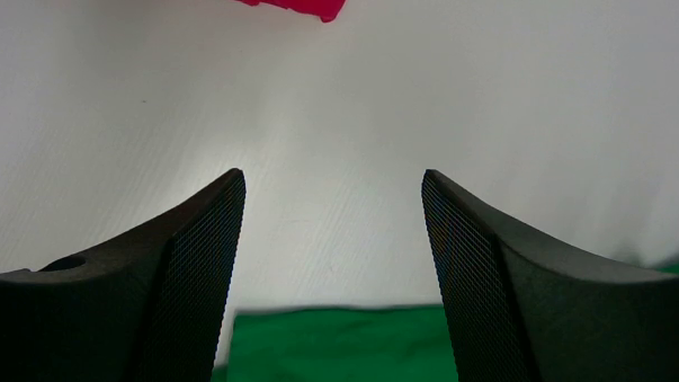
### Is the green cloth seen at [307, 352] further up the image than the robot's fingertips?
No

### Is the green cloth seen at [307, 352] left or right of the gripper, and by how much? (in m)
Left: 0.027 meters

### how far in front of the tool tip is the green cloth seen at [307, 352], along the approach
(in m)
About 0.014 meters

